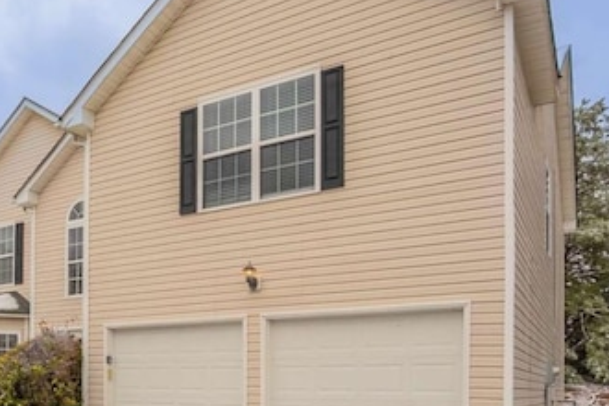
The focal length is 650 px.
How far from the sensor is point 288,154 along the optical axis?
8.50 m

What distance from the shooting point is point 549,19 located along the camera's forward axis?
786 centimetres

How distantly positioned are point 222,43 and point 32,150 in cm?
836

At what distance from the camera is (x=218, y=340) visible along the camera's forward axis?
8.55 meters

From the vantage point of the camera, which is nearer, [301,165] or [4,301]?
[301,165]

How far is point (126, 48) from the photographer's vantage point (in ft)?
31.7

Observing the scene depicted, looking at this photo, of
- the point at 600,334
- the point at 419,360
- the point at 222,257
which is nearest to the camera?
the point at 419,360

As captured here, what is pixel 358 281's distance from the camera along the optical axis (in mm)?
7689

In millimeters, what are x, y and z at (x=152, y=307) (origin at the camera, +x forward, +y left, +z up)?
(9011, 2167, -1485)

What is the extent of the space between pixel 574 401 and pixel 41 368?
42.1ft

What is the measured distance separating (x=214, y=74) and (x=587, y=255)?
1613 cm

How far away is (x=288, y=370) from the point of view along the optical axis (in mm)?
8002

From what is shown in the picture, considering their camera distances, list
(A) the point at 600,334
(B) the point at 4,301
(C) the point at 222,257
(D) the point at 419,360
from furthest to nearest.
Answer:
1. (A) the point at 600,334
2. (B) the point at 4,301
3. (C) the point at 222,257
4. (D) the point at 419,360

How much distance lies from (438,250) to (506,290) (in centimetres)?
80

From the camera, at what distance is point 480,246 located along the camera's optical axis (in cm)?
719

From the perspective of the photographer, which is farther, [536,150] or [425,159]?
[536,150]

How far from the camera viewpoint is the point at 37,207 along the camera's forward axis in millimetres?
13658

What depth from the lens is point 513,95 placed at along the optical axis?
7482mm

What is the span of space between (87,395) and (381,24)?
260 inches

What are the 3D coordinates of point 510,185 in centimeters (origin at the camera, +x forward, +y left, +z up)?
(718, -207, 16)

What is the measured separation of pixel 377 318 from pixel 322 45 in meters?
3.45

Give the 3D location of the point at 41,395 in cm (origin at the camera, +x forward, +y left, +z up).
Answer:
(894, 386, -284)
